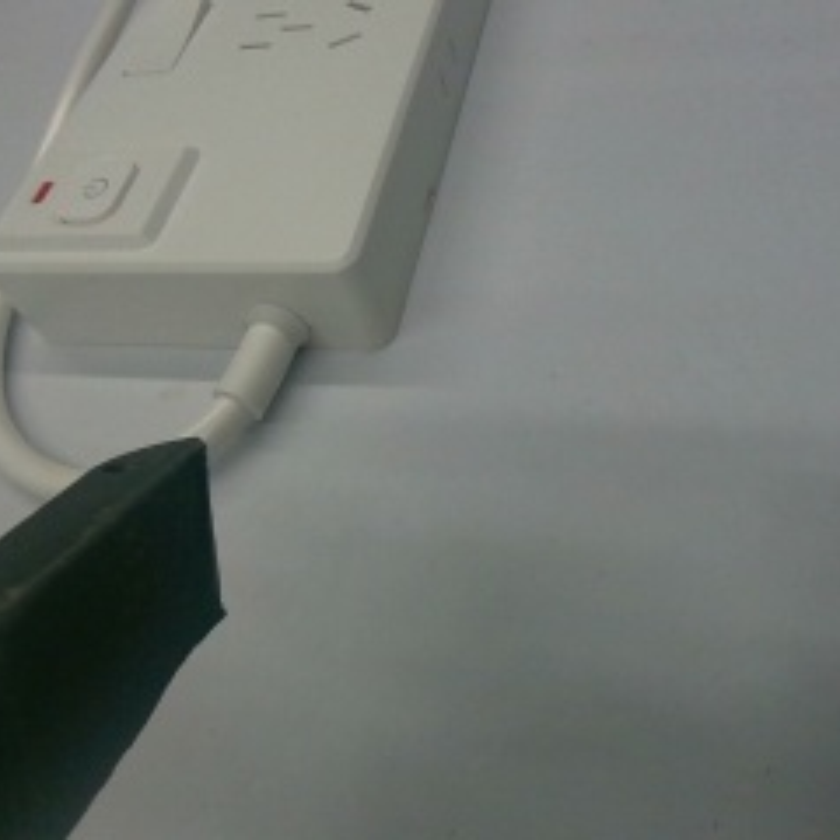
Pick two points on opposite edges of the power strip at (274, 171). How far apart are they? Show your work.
Actual size ≈ 9.1 cm
Edge pixels: (31, 166), (437, 175)
Size in the image = √((437 - 31)² + (175 - 166)²) = 406 px
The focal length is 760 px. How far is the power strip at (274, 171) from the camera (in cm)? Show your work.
Depth = focal length × actual size / size in the image = 760 × 9.1 / 406 = 17.0 cm
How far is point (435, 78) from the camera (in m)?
0.18
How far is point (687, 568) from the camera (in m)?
0.12
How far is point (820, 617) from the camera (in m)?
0.12
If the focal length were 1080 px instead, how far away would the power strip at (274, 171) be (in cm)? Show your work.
Depth = focal length × actual size / size in the image = 1080 × 9.1 / 406 = 24.2 cm
